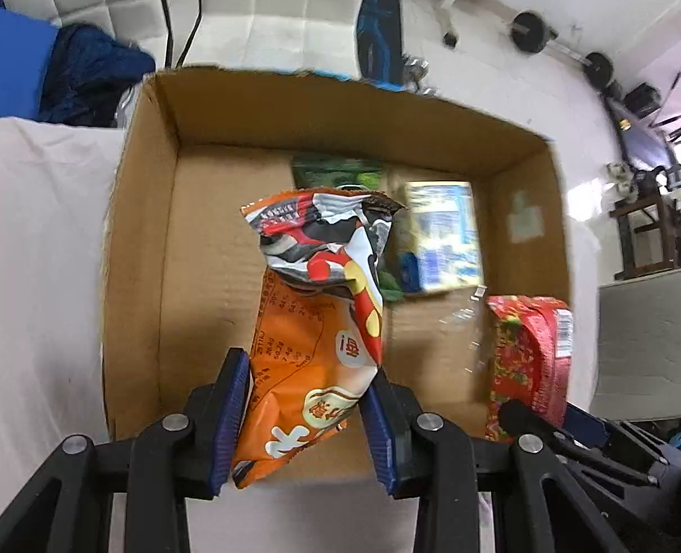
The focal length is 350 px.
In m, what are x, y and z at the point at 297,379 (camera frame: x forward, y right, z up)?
(0.094, -0.012, -0.029)

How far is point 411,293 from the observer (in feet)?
0.934

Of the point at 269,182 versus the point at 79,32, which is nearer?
the point at 269,182

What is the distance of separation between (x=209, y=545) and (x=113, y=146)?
1.296 ft

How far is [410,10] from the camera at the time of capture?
4.255ft

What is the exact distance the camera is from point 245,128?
0.258 metres

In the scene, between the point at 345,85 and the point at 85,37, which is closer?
the point at 345,85

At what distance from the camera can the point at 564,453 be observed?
0.106 metres

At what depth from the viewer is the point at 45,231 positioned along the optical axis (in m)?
0.231

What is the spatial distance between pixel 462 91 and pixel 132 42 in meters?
1.263

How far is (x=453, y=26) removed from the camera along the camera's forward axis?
4.258ft

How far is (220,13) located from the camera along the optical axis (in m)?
0.624

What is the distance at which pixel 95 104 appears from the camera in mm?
506

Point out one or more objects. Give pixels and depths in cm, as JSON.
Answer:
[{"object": "crinkled orange packet", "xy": [314, 362], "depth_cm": 9.4}]

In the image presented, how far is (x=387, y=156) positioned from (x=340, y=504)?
33.2cm

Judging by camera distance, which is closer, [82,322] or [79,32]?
[82,322]

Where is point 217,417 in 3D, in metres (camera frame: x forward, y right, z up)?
(0.075, -0.029, -0.035)

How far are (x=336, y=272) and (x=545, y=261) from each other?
259 millimetres
